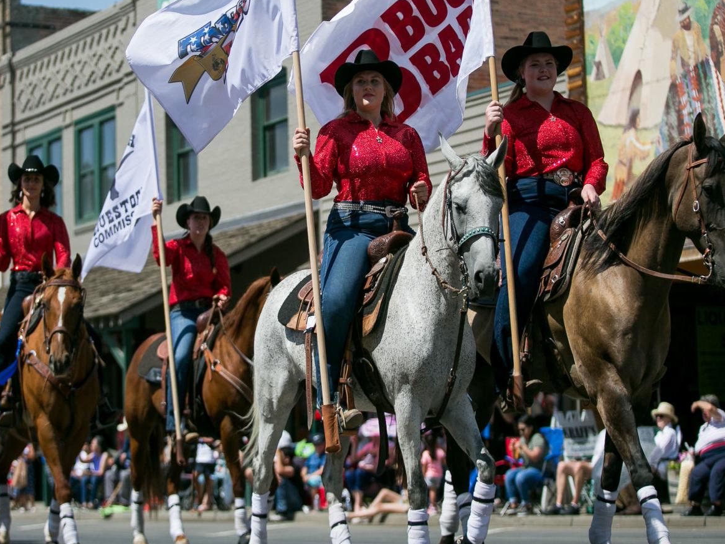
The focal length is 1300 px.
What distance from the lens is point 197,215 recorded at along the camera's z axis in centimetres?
1301

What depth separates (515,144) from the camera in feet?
29.6

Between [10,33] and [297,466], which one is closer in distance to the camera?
[297,466]

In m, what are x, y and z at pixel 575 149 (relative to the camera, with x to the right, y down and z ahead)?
(1.47, -0.84, 8.96)

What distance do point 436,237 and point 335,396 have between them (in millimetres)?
1381

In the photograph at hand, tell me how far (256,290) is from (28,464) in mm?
16623

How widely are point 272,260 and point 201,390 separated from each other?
13.7 meters

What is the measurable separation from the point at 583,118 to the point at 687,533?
24.2 ft

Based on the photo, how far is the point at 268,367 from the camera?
9.26 metres

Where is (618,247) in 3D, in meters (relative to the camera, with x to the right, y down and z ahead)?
(1.62, -0.16, 8.25)

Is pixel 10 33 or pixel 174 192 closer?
pixel 174 192

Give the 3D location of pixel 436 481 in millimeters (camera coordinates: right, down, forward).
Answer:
(1076, 3028, 18869)

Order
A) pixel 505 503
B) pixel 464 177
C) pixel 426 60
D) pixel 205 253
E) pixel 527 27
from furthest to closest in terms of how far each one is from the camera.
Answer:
1. pixel 527 27
2. pixel 505 503
3. pixel 205 253
4. pixel 426 60
5. pixel 464 177

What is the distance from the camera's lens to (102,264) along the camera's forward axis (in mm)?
14559

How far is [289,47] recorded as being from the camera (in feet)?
29.9

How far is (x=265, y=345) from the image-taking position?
9.32m

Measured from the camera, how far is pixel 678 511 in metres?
16.9

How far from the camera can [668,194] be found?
806 centimetres

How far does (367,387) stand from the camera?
27.5ft

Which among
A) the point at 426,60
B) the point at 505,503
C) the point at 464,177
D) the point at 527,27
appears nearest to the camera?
the point at 464,177

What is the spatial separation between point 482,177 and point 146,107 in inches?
279

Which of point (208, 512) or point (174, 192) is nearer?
point (208, 512)

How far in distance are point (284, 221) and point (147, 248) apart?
11077 millimetres
